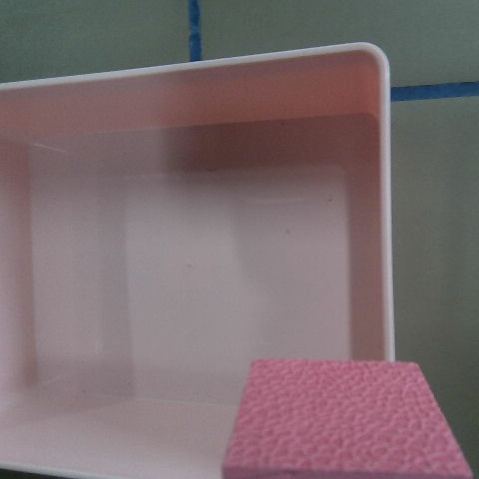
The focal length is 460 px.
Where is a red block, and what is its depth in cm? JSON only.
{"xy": [345, 420], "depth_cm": 11.2}
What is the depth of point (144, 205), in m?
0.377
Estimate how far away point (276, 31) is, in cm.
35.0
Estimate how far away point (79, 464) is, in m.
0.297
